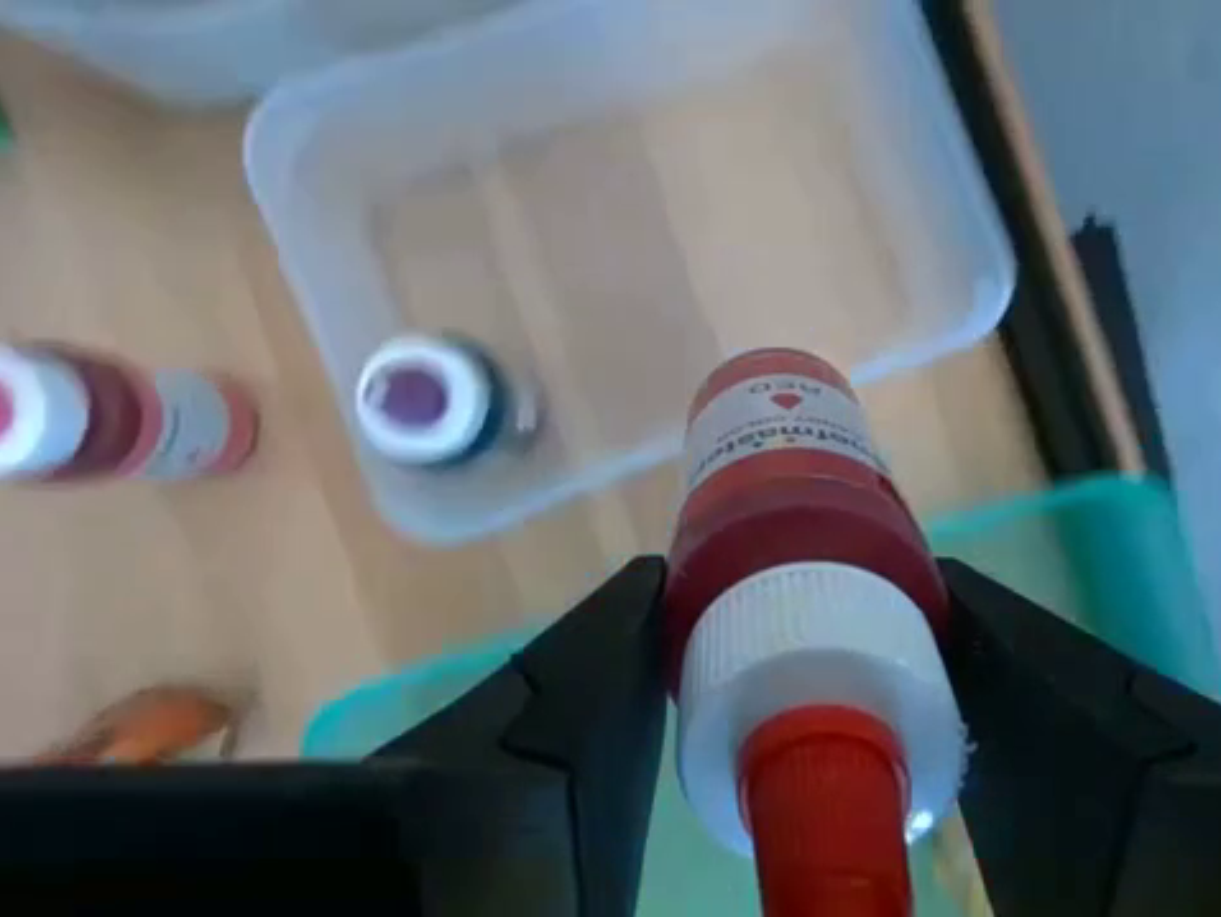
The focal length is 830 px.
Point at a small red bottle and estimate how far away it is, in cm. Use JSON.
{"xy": [44, 412], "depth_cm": 18.2}
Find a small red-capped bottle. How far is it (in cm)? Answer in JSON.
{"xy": [821, 736], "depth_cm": 7.2}
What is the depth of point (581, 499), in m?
0.29
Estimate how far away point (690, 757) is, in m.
0.08
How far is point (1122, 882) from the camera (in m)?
0.06
